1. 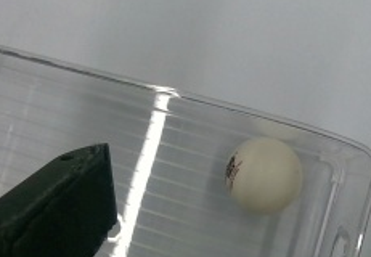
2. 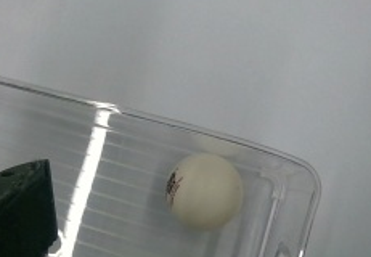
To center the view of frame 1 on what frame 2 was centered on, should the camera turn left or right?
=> Right
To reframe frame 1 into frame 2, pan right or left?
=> Right
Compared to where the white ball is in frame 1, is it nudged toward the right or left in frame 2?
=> Left
